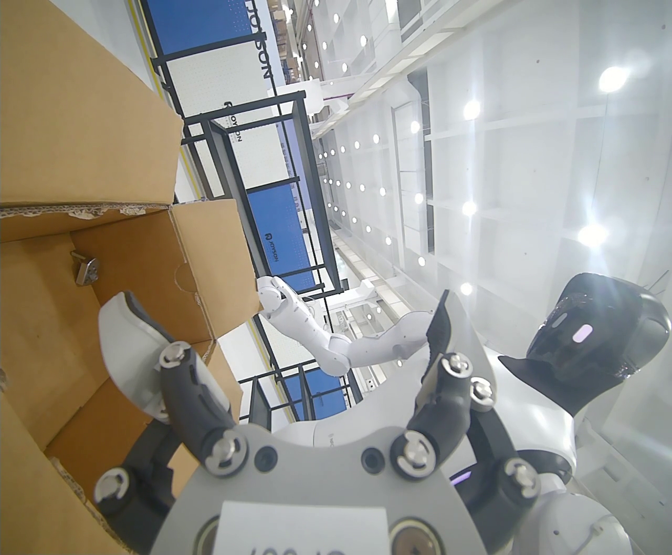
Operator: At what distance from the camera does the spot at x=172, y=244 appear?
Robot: Looks like 395 mm.
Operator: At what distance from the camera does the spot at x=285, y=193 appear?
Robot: Looks like 2930 mm.
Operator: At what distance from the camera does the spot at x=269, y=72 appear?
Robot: Looks like 2398 mm.
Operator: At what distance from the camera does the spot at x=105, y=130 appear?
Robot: Looks like 200 mm.
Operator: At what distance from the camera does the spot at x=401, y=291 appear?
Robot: Looks like 7285 mm.
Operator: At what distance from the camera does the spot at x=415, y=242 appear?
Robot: Looks like 6924 mm.
